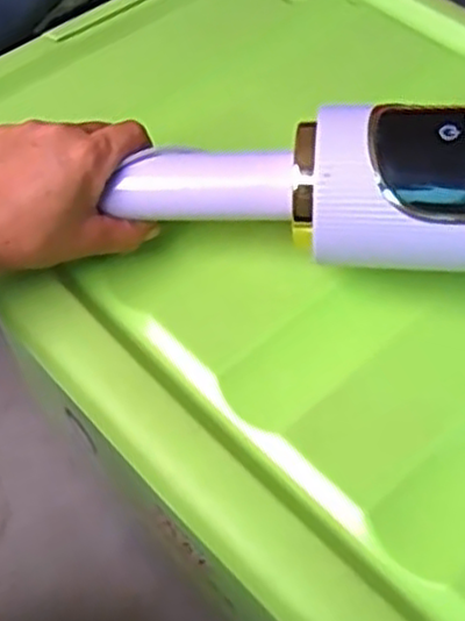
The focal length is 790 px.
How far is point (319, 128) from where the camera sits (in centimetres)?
41.4

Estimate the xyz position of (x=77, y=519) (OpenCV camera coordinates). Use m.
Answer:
(-0.156, 0.207, 0.792)

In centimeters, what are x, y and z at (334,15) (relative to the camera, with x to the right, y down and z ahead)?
(8.4, -24.6, 65.2)

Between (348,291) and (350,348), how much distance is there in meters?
0.040

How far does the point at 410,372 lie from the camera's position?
18.08 inches

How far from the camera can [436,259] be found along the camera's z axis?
43.7 cm

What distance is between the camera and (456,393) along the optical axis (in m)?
0.453

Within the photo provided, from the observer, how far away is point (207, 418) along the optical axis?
0.426 metres

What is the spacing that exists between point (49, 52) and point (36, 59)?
13 millimetres

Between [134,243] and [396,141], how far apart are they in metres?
0.164

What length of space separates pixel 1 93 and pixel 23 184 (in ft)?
0.648

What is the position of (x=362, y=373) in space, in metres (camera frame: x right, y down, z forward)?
(0.072, 0.035, 0.458)

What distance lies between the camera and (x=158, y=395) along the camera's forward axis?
0.435m

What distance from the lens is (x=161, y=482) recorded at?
1.372 ft

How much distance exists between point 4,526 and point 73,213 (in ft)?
1.510

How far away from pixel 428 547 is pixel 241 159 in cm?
22.5

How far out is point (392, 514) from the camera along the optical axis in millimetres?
412

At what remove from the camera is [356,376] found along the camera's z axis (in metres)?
0.457
